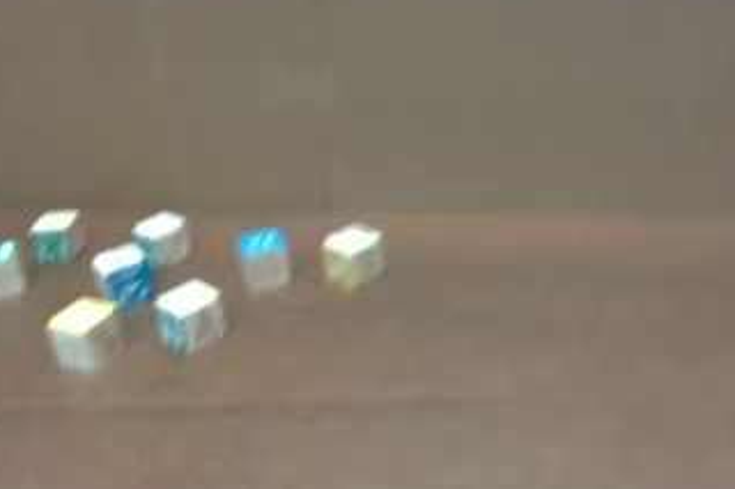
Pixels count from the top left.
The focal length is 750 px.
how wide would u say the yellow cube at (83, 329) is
4.3cm
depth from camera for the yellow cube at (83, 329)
44.4cm
